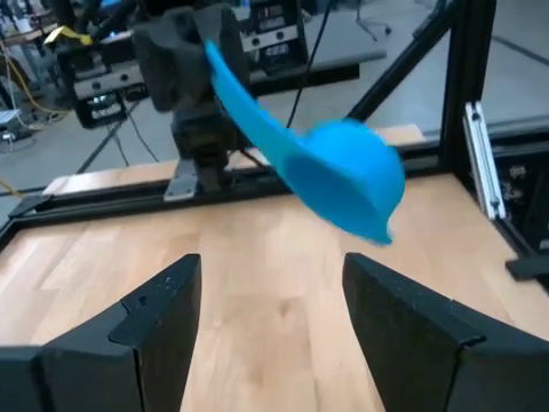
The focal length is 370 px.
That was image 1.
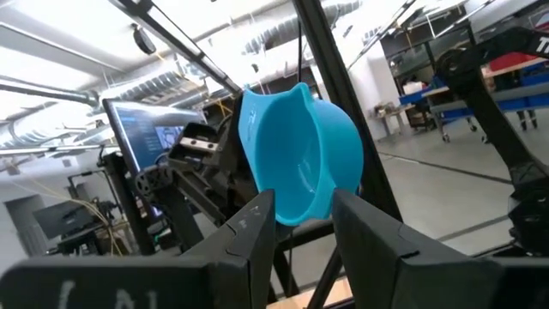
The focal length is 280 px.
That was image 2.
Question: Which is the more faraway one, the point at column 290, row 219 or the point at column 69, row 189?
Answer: the point at column 69, row 189

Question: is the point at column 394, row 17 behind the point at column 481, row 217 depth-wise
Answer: yes

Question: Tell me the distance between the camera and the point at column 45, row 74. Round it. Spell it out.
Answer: three hundred fifty-six centimetres

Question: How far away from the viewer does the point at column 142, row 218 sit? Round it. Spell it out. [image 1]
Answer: sixty centimetres

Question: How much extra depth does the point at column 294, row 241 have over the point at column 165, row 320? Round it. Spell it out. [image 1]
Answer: forty-three centimetres

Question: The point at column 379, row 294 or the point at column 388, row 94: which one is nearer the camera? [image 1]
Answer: the point at column 379, row 294

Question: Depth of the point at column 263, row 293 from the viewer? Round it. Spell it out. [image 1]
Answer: forty-three centimetres

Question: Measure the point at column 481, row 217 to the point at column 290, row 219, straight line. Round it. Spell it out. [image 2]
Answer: two hundred eighty-six centimetres

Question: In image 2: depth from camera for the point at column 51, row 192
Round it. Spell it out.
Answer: four hundred eighty-nine centimetres

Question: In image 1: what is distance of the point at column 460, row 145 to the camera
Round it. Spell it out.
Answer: fifty-four centimetres

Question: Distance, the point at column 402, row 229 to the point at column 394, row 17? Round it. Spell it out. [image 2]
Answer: six hundred fifty centimetres

